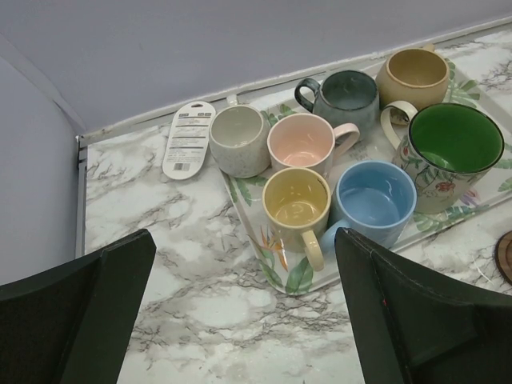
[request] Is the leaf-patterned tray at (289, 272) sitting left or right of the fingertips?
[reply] Right.
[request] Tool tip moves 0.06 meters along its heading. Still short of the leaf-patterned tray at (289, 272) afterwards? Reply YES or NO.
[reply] YES.
